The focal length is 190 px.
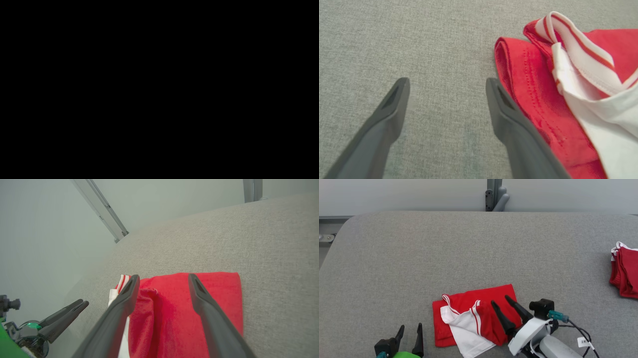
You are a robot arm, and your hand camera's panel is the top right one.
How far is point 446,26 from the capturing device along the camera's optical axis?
0.177m

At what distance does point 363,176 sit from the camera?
0.060 metres

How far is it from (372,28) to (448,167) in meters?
0.131

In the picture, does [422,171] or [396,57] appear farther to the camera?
[396,57]

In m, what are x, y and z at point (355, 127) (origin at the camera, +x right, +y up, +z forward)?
(-0.079, -0.025, 0.114)

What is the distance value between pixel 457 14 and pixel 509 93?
0.099 m

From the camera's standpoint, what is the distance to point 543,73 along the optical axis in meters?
0.156

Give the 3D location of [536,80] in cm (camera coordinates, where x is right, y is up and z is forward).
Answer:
(4.2, 0.7, 15.2)

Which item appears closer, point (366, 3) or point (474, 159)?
point (474, 159)

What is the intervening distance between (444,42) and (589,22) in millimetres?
178

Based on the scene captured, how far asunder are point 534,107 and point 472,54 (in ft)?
0.217

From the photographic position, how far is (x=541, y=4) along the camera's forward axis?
0.241 metres

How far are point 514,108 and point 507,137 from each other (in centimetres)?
1.3

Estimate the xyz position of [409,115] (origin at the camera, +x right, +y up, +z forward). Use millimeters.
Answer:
(-47, -18, 128)

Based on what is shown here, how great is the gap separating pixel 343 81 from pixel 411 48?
5.9 centimetres

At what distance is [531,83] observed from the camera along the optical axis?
15.1 centimetres

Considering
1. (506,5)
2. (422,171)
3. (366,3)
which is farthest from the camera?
(506,5)

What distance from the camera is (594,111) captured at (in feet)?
0.466

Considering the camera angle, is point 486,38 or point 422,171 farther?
point 486,38

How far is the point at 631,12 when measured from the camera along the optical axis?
290 mm

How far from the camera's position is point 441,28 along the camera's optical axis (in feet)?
0.575

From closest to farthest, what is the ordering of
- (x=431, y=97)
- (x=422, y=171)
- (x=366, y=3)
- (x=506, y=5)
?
(x=422, y=171) → (x=431, y=97) → (x=366, y=3) → (x=506, y=5)

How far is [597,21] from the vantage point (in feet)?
0.816
